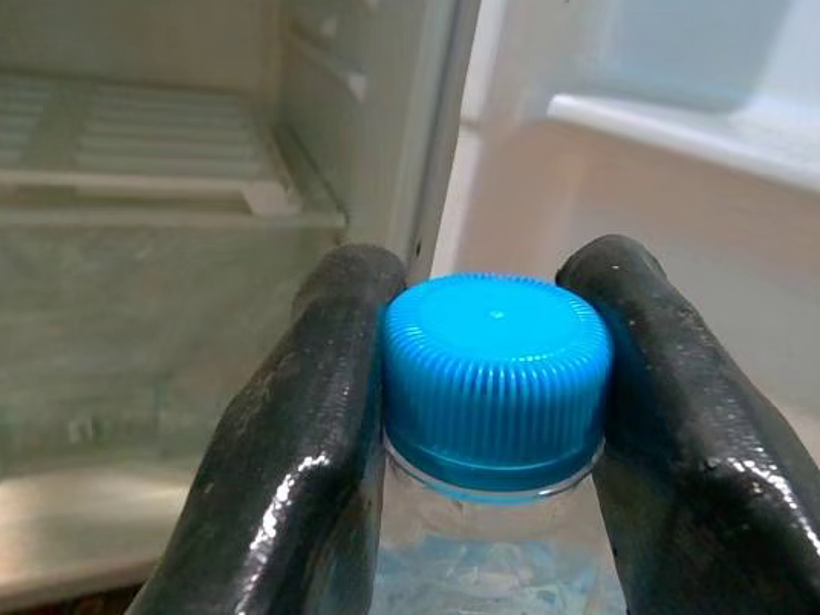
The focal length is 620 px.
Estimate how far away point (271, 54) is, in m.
0.597
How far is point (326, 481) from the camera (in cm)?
5.8
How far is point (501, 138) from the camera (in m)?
0.309
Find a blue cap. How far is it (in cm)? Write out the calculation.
Position in the image: (496, 380)
Edges: (385, 379), (607, 389)
Size in the image = sqrt((607 - 385)**2 + (389 - 379)**2) = 222 px
True size ~ 2.5 cm
Distance = focal length * true size / size in the image = 620 * 2.5 / 222 = 7.0 cm
